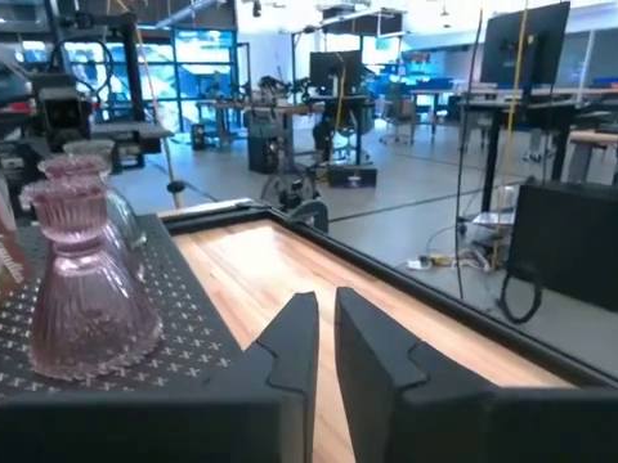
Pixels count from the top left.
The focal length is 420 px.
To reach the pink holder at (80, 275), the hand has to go left.
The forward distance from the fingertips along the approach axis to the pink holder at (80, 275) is 95 mm.
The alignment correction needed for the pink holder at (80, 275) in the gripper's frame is 117 mm to the left and 39 mm down.
